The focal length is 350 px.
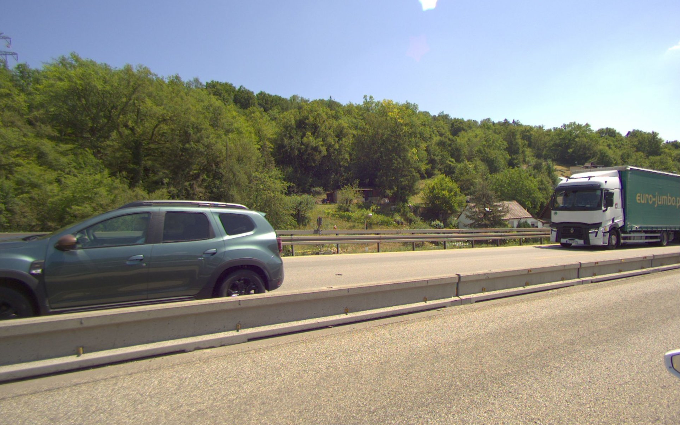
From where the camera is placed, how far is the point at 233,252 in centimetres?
509

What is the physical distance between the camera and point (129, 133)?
5065 cm

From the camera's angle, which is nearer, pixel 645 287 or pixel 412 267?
pixel 645 287

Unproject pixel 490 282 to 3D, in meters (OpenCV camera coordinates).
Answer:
(2.85, 1.28, 6.60)

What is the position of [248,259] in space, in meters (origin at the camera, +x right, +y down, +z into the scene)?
(-1.35, 0.66, 5.15)

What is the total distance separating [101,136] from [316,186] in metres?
37.7

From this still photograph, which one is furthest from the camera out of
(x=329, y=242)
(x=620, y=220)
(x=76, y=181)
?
(x=76, y=181)

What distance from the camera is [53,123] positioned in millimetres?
50155

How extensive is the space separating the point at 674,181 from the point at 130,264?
27.7 meters

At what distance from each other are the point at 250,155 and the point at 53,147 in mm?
25260

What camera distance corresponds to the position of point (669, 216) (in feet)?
66.4

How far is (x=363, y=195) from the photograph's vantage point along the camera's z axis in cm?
7524

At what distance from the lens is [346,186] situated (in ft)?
221

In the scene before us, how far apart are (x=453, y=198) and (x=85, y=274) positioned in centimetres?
7192

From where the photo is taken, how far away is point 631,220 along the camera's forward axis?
59.0 feet

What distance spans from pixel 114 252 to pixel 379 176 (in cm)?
7216

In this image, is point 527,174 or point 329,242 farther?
point 527,174

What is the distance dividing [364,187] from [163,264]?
71.2m

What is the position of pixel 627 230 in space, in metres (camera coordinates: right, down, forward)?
(14.80, 0.90, 17.85)

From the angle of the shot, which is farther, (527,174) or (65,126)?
(527,174)

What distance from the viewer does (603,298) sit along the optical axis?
6327mm

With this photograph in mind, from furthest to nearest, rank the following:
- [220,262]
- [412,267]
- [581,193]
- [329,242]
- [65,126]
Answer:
[65,126] > [581,193] > [412,267] > [329,242] > [220,262]

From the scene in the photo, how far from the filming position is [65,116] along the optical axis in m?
49.4
